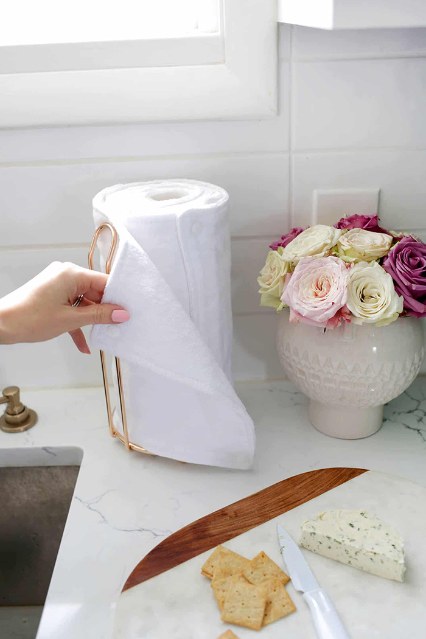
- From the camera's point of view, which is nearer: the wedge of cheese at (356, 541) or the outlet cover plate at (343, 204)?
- the wedge of cheese
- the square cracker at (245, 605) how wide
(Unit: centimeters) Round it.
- 4 centimeters
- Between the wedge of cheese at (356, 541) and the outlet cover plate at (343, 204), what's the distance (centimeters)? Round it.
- 38 centimeters
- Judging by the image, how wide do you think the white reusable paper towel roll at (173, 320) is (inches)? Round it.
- 5 inches
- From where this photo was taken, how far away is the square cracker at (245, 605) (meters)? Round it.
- 0.73 meters
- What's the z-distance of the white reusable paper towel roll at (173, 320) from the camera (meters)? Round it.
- 0.80 meters
